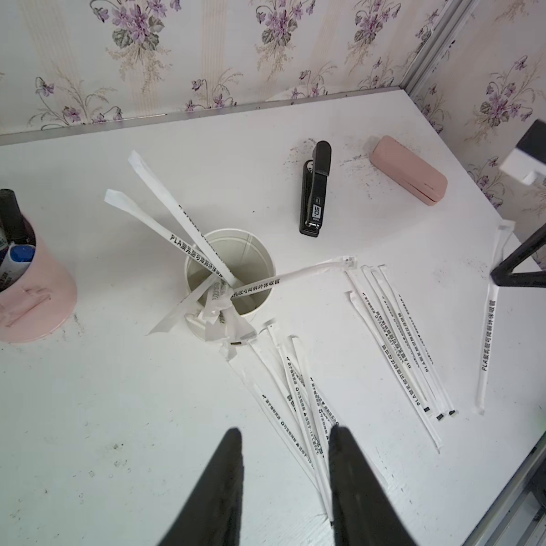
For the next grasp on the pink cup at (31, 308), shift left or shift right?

Pretty sure it's left.

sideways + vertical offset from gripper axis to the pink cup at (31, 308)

Shift 24.2 cm to the left and 7.0 cm down.

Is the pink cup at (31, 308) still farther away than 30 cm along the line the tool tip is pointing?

No

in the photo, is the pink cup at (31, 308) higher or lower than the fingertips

The pink cup at (31, 308) is higher in the photo.

